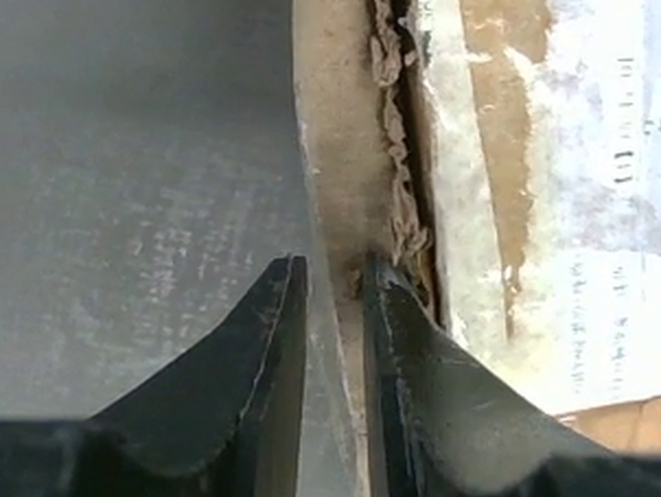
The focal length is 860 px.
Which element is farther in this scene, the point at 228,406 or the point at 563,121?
the point at 563,121

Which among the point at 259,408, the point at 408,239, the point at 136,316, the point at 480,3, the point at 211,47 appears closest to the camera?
the point at 259,408

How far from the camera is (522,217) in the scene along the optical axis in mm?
127

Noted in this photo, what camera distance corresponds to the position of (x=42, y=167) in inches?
7.34

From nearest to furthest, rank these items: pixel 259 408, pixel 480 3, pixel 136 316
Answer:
1. pixel 259 408
2. pixel 480 3
3. pixel 136 316

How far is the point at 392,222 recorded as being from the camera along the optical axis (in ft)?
0.449

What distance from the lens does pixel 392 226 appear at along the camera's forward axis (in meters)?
0.138

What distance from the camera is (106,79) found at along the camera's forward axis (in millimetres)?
180

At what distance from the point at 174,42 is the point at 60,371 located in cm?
8.5

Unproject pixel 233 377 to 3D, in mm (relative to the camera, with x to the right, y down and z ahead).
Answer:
(-10, 14, 93)

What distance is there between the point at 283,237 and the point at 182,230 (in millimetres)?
23

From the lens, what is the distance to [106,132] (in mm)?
185

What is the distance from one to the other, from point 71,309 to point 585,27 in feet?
0.449

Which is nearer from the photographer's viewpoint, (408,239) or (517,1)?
(517,1)

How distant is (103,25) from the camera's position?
0.576ft

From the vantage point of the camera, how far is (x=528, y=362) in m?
0.138

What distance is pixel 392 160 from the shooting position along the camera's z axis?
0.133m

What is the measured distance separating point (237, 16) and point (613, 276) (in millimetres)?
95

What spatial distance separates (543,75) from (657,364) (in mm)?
56

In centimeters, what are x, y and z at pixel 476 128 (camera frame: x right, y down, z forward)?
(2.0, -1.7, 11.9)

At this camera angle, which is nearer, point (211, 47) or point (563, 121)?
point (563, 121)

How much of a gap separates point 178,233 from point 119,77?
38 mm

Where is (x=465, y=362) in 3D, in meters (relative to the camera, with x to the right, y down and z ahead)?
(0.015, 0.013, 0.098)
